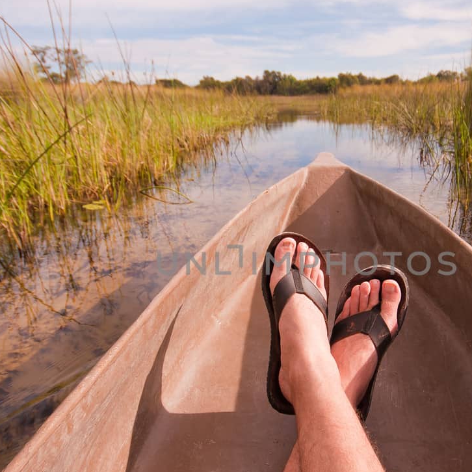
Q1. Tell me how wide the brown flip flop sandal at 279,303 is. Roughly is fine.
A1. It's about 10 centimetres across.

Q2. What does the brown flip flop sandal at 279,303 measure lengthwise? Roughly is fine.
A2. around 27 centimetres

